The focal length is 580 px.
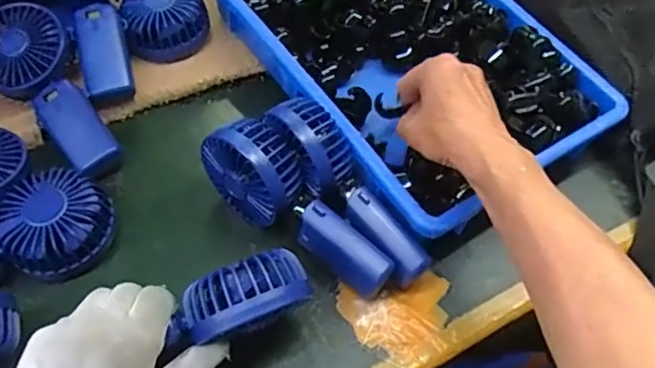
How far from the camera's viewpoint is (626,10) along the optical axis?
1.930 ft

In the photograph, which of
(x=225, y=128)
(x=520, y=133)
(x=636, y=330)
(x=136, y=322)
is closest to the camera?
(x=636, y=330)

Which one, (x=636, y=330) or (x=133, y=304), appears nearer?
(x=636, y=330)

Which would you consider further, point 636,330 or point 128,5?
point 128,5

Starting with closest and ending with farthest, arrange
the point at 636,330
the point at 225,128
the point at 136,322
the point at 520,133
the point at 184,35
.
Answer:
the point at 636,330, the point at 136,322, the point at 225,128, the point at 520,133, the point at 184,35

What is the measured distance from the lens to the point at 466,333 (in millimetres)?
463

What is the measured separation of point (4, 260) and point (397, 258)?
0.299 metres

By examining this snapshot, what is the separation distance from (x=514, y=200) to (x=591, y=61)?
0.866ft

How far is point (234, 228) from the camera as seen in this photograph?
0.535m

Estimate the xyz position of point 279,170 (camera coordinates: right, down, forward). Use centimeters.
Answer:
(-3.8, -1.0, 45.2)

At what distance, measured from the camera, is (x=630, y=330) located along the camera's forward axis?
0.306m

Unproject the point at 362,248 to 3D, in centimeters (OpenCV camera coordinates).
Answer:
(2.6, 4.8, 44.3)

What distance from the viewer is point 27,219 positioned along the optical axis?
0.449 metres

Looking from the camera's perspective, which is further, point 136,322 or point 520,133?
point 520,133

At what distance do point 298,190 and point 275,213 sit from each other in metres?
0.026

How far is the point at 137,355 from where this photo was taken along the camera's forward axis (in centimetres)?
35.8

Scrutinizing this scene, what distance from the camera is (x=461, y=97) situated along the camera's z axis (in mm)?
423

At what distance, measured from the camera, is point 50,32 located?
52.4cm

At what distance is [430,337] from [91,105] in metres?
0.357

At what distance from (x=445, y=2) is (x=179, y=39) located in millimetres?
262

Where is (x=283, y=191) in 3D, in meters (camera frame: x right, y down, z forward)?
(-0.035, 0.006, 0.458)

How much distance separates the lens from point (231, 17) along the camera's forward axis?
23.10 inches

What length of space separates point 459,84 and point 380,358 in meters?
0.213
